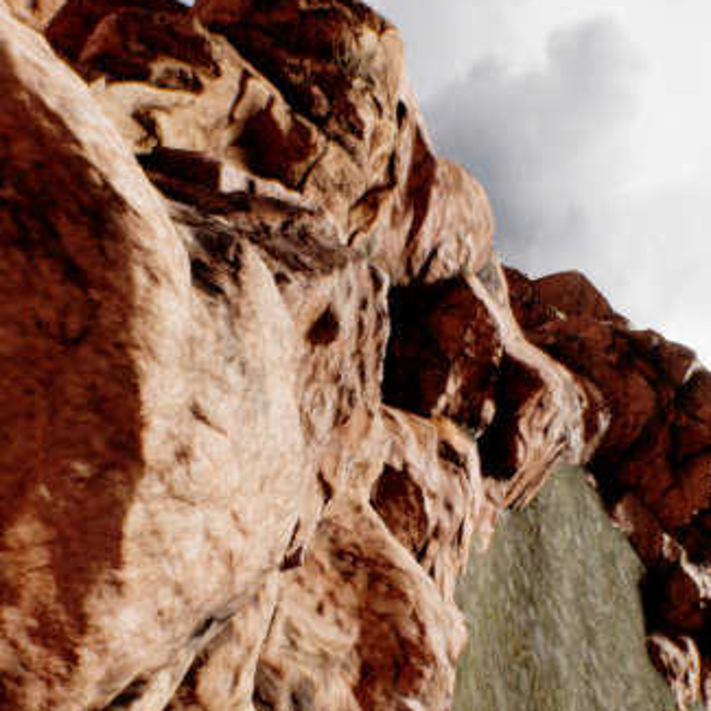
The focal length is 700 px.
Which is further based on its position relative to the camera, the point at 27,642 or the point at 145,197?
the point at 145,197

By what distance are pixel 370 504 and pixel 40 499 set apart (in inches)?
664

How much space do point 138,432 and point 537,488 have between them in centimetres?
3117

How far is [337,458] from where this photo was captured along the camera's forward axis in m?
12.1

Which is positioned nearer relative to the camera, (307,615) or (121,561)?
(121,561)

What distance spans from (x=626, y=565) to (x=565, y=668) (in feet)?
54.1

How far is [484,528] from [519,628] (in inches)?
196

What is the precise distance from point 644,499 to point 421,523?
110 ft

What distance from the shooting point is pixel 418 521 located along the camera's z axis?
2038cm

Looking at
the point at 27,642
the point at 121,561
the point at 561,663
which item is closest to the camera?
the point at 27,642

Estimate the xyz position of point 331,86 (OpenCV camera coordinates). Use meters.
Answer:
(-0.47, -5.64, 16.50)

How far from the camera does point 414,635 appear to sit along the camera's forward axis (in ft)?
50.0

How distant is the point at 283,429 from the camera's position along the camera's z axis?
16.4ft

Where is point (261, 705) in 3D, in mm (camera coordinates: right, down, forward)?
(-1663, 6188, 11566)

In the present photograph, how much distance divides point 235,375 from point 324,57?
1367 cm

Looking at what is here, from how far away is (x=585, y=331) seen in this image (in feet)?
167

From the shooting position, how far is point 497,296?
31.6 metres

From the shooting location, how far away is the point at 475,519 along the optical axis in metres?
24.6

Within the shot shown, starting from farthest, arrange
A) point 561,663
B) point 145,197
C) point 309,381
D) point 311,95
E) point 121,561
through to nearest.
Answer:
1. point 561,663
2. point 311,95
3. point 309,381
4. point 145,197
5. point 121,561

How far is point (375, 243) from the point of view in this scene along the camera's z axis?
2386cm

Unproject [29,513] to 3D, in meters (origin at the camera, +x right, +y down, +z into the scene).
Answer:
(-1.59, 0.79, 3.41)

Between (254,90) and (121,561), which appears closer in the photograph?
(121,561)

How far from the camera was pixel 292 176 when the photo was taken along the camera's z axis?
1635cm
